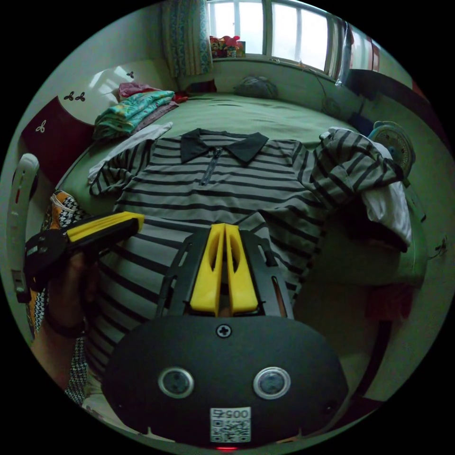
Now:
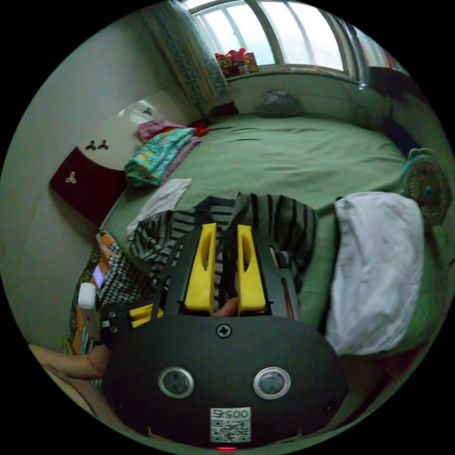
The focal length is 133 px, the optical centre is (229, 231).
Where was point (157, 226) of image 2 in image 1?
[131, 156]
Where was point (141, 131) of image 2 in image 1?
[120, 90]
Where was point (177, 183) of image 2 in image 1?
[156, 126]
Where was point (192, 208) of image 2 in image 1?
[179, 136]
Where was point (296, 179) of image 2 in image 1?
[280, 128]
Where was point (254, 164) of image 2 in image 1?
[238, 116]
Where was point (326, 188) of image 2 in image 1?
[306, 137]
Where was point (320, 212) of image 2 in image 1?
[306, 145]
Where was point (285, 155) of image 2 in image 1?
[266, 115]
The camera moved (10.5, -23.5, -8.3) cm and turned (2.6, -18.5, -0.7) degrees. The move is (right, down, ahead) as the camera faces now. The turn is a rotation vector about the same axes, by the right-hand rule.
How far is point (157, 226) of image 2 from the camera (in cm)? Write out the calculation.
Match in image 1: (131, 156)
Lens distortion: too large to triangulate
Estimated depth: about 53.1 cm
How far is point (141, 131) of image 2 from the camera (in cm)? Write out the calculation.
Match in image 1: (120, 90)
Lens distortion: too large to triangulate
Estimated depth: about 82.6 cm
